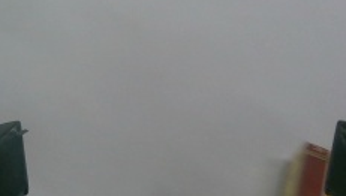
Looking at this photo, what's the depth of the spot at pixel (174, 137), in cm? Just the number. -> 17.4
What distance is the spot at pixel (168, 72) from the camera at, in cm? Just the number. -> 19.6
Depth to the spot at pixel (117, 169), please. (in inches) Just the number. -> 6.4
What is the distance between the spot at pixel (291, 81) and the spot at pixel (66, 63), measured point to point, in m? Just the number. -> 0.136
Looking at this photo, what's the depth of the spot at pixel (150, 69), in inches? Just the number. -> 7.7
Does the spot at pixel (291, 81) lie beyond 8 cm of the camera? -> Yes.
